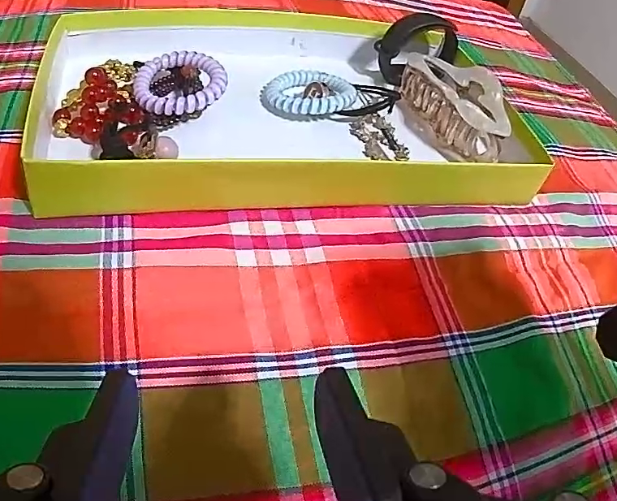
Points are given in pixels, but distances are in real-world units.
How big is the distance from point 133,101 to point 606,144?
0.380m

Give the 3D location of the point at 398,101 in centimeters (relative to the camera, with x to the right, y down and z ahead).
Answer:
(6.2, -9.9, 32.3)

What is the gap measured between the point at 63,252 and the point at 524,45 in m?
0.497

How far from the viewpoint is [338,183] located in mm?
231

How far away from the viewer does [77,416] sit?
15.3 cm

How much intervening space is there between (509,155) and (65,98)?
10.58 inches

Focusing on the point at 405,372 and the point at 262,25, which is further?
the point at 262,25

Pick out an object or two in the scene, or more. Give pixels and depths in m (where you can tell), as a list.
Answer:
- red bead bracelet [94,110]
- black hair band [415,32]
- light blue coil hair tie [305,93]
- yellow tray [277,176]: 0.217 m
- purple coil hair tie [179,81]

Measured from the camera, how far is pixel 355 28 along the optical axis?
1.089 ft

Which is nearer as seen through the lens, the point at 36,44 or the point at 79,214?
the point at 79,214

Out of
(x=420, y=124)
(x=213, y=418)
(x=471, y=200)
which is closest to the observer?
(x=213, y=418)

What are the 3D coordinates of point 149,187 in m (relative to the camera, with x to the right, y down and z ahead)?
(-0.067, -0.027, 0.203)

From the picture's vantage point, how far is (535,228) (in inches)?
10.86

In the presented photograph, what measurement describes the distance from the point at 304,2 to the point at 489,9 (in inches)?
10.20

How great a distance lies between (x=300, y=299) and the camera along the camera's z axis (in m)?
0.208

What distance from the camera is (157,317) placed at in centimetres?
18.6

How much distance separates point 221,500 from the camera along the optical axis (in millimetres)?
149

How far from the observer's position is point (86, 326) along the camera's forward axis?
175 millimetres
